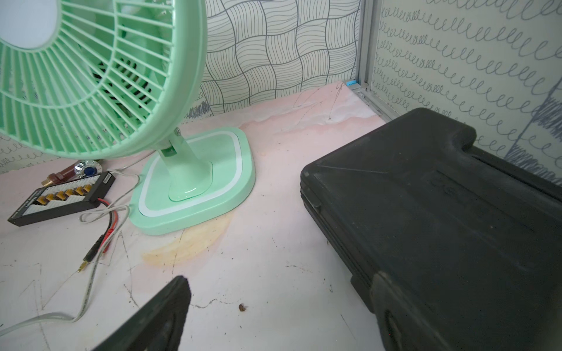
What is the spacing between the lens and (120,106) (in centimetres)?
14.9

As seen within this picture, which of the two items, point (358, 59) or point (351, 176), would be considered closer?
point (351, 176)

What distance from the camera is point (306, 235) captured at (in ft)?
0.76

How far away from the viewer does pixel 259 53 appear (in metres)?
0.45

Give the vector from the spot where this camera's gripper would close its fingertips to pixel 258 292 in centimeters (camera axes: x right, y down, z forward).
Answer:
(-2.1, 6.3, 10.4)

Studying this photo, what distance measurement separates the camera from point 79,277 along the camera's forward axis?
0.25 meters

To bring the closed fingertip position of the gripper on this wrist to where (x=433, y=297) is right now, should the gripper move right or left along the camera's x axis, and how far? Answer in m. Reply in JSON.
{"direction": "right", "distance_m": 0.094}

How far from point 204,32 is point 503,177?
0.870ft

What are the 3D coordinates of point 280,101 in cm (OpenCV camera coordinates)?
(0.6, -15.7, 47.0)

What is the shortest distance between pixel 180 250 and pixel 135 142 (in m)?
0.14

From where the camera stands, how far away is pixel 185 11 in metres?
0.13

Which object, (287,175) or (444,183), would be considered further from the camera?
(287,175)

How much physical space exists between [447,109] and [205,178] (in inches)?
15.39

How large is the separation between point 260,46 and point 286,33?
6.3cm

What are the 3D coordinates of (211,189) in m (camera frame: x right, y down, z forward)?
(-0.094, 0.024, 0.278)

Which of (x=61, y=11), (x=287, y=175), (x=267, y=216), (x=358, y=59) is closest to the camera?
(x=61, y=11)

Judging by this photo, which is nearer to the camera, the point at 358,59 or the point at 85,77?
the point at 85,77

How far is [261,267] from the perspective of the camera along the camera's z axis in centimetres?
21.5

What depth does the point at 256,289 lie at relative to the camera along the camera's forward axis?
0.20 m

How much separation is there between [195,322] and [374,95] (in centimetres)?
52.4

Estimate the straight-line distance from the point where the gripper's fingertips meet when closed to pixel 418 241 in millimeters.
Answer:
111

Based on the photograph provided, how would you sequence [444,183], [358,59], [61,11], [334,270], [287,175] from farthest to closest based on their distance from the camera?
[358,59], [287,175], [334,270], [444,183], [61,11]

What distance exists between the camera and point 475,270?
12.4 centimetres

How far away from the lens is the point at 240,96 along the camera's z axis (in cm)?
49.5

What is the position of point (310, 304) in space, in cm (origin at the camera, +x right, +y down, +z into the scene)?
(3.1, 11.6, 18.4)

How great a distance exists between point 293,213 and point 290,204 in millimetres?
14

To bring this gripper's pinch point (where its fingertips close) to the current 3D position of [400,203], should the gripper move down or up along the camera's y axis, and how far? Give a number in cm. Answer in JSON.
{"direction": "up", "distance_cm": 2.6}
